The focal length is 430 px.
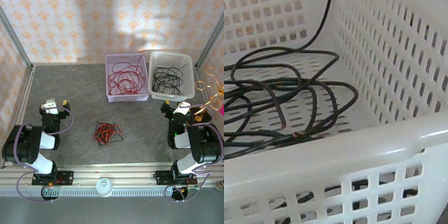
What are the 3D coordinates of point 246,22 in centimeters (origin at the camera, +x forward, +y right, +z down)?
(43.0, -8.9, -8.8)

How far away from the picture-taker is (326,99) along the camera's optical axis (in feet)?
1.14

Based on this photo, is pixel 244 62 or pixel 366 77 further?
pixel 244 62

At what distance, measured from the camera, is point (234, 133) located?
1.019 ft

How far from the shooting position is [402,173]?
0.16 meters

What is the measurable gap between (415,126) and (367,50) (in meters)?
0.20

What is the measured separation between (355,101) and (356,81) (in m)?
0.04

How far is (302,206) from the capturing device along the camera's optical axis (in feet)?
0.51

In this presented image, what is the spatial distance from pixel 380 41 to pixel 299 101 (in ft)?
0.27

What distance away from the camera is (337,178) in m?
0.15

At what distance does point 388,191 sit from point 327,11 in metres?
0.29

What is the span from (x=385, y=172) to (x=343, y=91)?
19.8 cm

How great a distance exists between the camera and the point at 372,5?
324mm

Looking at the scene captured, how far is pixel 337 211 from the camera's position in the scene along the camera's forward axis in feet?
0.57

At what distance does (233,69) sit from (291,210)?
26.8 cm

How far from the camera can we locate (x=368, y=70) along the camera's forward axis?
1.063 feet

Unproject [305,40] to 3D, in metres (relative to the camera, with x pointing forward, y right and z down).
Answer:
(0.444, -0.032, -0.072)

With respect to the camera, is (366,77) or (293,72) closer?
(366,77)

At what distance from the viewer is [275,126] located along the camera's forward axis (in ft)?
1.06

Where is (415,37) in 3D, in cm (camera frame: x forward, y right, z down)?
(25.4, 4.4, -4.2)
